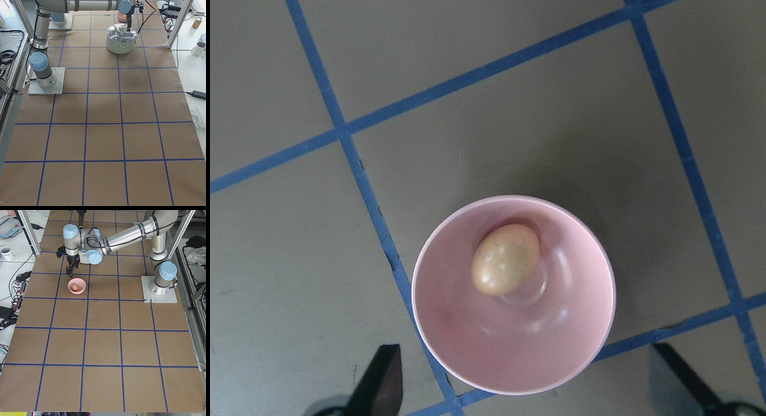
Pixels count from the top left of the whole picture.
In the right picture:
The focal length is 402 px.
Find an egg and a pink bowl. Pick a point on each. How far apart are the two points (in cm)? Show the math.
Egg: at (505, 258), depth ≈ 28.4 cm
Pink bowl: at (549, 355), depth ≈ 28.7 cm
Difference in the image plane ≈ 7.6 cm
Depth difference = 28.7 - 28.4 = 0.3 cm
Straight-line distance = sqrt(difference in the image plane^2 + depth difference^2) = sqrt(7.6^2 + 0.3^2) = 7.6 cm
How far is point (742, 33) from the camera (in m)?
0.29
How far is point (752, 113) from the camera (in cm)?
29.6
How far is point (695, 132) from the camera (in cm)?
30.0
